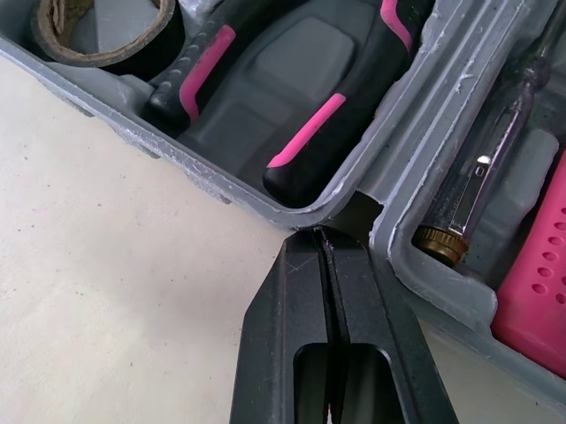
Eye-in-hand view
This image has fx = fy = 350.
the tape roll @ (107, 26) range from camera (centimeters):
10.5
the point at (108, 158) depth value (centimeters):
10.5
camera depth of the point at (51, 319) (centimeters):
9.6
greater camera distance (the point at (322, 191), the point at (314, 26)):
point at (314, 26)
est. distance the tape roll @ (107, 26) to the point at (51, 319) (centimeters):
8.9
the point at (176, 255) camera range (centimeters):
10.1
